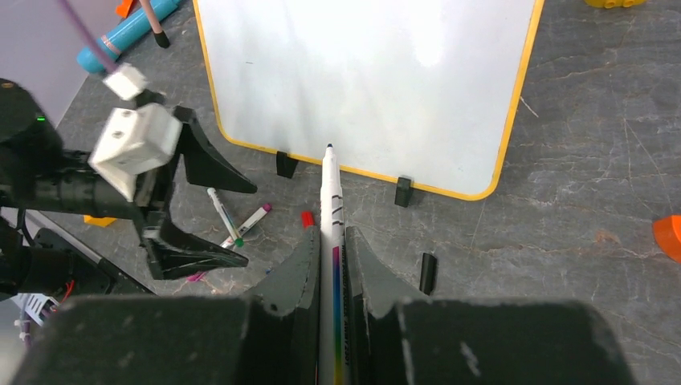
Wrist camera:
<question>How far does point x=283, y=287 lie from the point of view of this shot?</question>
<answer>8.2 cm</answer>
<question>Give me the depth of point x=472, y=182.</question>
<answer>32.4 cm</answer>
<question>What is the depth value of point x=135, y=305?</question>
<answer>3.4 cm</answer>
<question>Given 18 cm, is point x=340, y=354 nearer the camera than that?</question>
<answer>Yes</answer>
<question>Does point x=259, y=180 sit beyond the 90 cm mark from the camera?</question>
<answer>No</answer>
